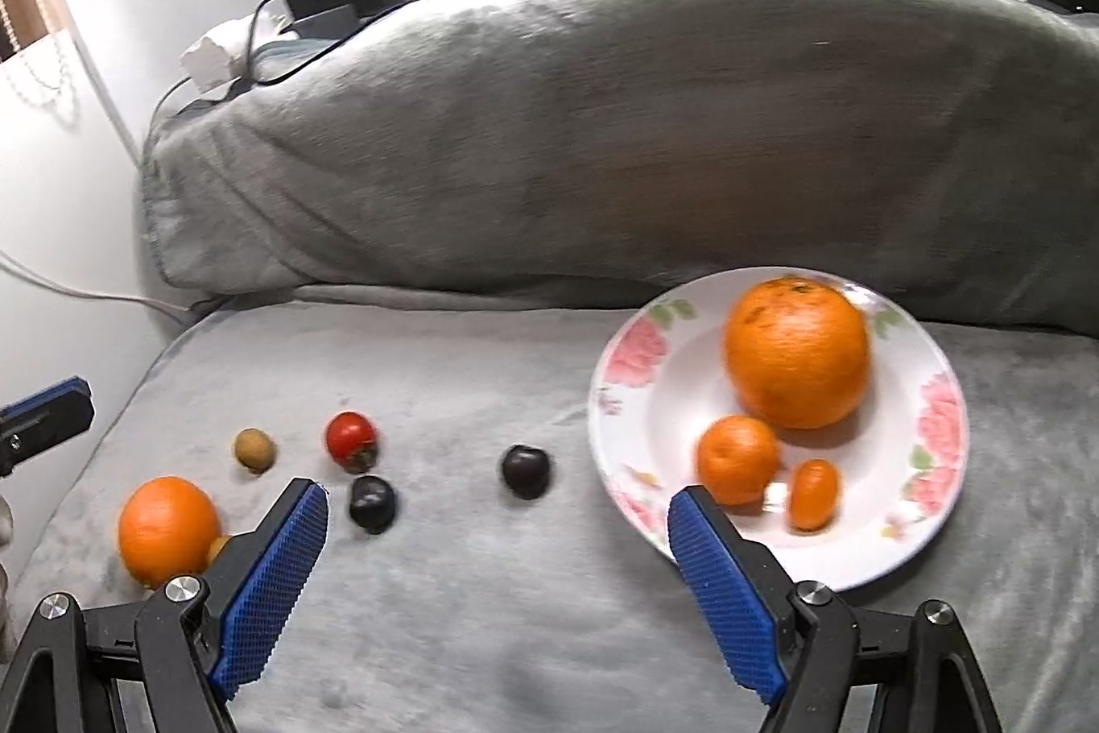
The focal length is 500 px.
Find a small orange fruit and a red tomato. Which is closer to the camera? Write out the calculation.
Small orange fruit: at (738, 456), depth ≈ 17.2 cm
Red tomato: at (349, 437), depth ≈ 26.3 cm
Compare the depths: 17.2 < 26.3
Answer: small orange fruit
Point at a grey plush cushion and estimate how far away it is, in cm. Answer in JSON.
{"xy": [497, 681], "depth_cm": 16.7}
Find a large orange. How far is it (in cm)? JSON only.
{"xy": [796, 346], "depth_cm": 17.2}
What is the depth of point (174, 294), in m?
0.477
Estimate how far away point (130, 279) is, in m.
0.426
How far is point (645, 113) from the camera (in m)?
0.206
